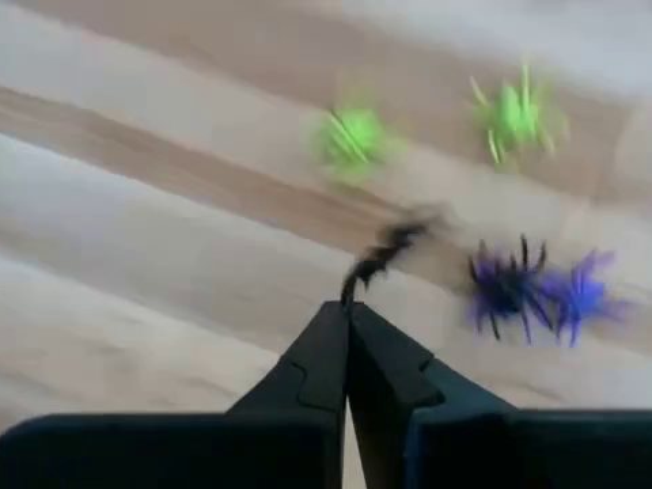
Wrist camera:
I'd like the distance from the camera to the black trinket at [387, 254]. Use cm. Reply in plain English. Its depth is about 15.9 cm.
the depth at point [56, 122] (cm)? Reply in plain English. 15.4 cm, roughly.
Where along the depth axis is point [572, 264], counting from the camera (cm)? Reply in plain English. That's 15.8 cm.
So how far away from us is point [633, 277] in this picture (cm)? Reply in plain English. 15.9 cm, roughly.
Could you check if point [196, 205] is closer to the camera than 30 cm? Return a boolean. True
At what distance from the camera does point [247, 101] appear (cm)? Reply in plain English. I'd say 15.3 cm.
